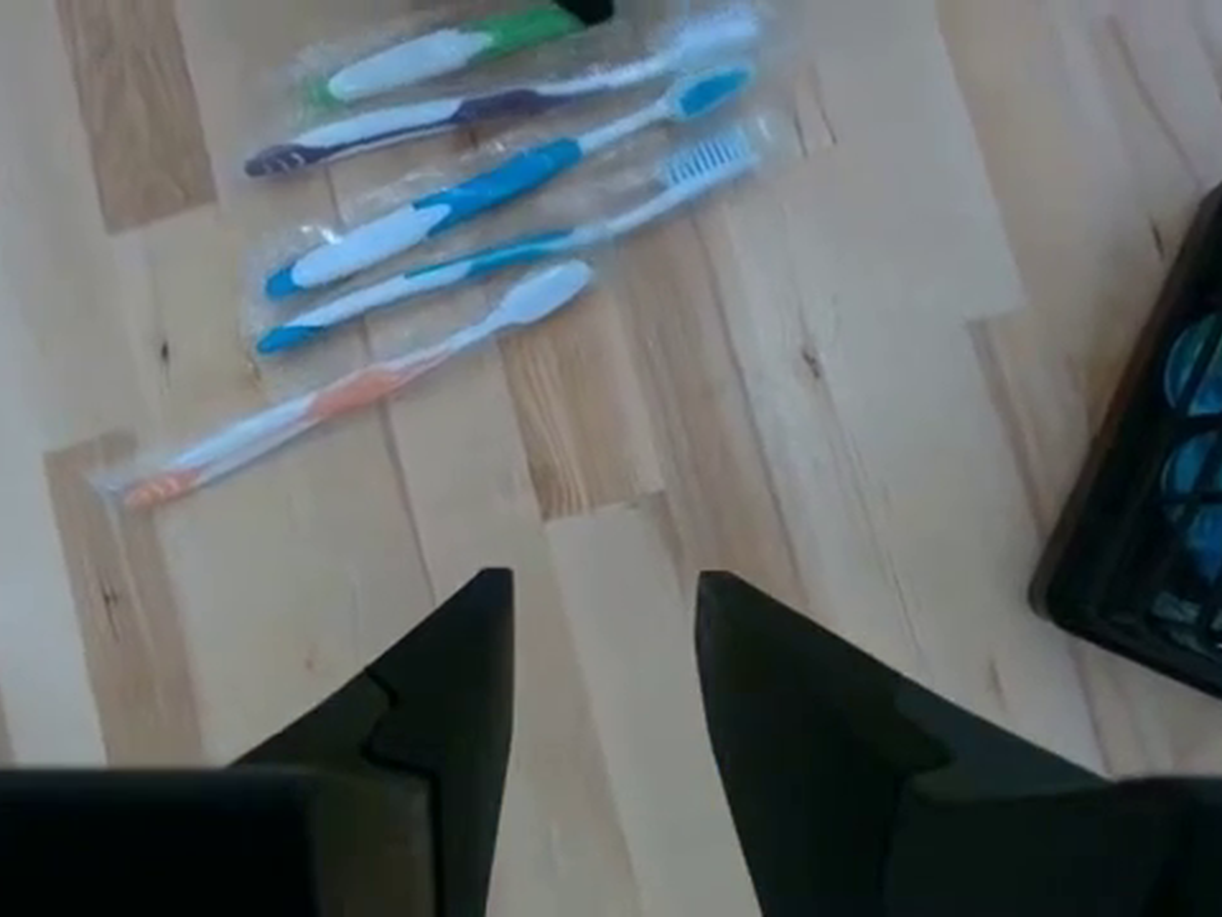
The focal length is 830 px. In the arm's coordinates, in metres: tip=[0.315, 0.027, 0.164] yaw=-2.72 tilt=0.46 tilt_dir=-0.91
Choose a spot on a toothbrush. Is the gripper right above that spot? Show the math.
Toothbrush: at (711, 87)
Spot straight below the gripper: (617, 561)
Gap right in the picture ≈ 0.033 m
Gap up in the picture ≈ 0.165 m
Picture right, in the arm's axes = (cos(yaw), sin(yaw)) = (cos(-2.72), sin(-2.72)) = (-0.912, -0.409)
Picture up, in the arm's axes = (-sin(yaw), cos(yaw)) = (0.409, -0.912)
Move = gap right · picture right + gap up · picture up = 0.033 · (-0.912, -0.409) + 0.165 · (0.409, -0.912) = (0.037, -0.164) m
New position = tip + move = (0.315, 0.027) + (0.037, -0.164) = (0.352, -0.137) m
Distance to move = √(0.037² + (-0.164)²) = 0.168 m
Lined up (within 0.02 m)? 0.168 ≥ 0.02, so no
